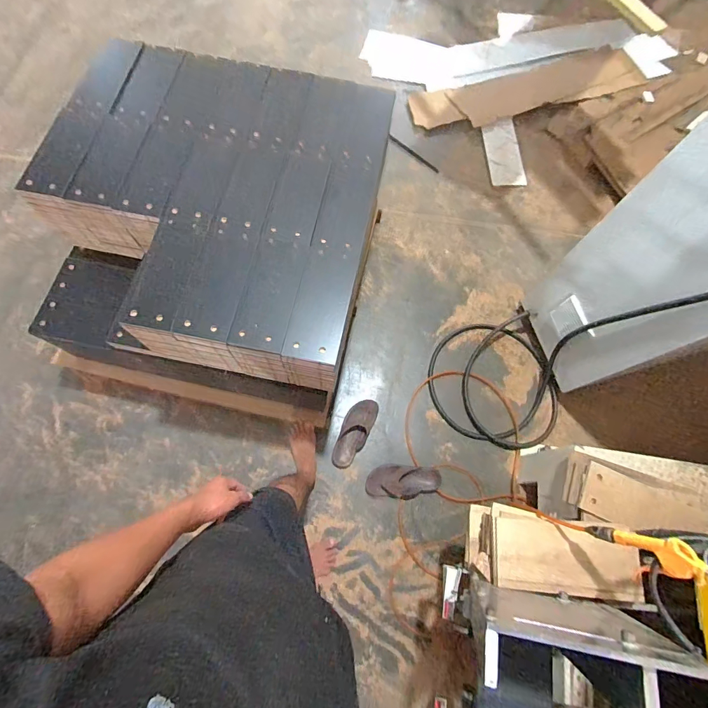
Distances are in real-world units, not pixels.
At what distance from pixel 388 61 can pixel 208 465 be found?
2.122 m

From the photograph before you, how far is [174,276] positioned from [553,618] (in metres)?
1.080

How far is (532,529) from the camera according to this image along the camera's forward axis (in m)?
0.822

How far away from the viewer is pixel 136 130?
3.644 ft

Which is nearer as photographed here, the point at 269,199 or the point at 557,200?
the point at 269,199

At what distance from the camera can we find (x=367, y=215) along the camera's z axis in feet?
3.465

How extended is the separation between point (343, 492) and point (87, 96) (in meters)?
1.440

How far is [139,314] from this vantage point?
3.038 ft

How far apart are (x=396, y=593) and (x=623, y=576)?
704 millimetres

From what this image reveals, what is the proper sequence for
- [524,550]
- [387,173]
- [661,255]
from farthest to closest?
[387,173] > [661,255] > [524,550]

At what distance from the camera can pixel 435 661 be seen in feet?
3.901

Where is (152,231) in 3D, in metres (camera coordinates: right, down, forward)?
(-0.539, -0.328, 1.051)

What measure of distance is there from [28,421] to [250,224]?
111.5 cm

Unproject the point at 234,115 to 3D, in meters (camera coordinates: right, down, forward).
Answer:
(-0.345, -0.689, 1.137)

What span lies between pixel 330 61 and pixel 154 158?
138.3 cm

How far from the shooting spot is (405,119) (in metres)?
1.917

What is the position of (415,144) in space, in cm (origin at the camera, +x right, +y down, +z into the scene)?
(30.2, -102.1, 191.4)

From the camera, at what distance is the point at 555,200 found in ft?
6.211

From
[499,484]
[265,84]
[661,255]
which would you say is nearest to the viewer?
[661,255]

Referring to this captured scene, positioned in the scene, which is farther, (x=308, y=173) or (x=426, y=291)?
(x=426, y=291)

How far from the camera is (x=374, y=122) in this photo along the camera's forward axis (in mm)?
1125

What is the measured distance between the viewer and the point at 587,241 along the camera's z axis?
45.45 inches

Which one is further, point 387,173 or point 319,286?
point 387,173
